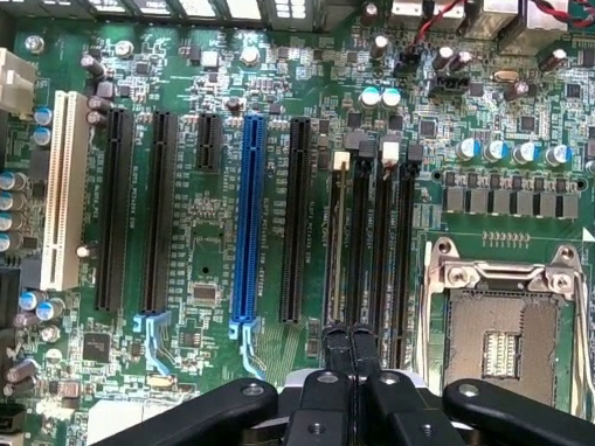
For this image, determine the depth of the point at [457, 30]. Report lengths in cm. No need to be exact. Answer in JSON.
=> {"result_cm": 21}
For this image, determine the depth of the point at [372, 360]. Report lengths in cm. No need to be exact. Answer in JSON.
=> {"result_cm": 13}
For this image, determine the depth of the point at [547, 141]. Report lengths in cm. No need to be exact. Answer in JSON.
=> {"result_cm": 21}
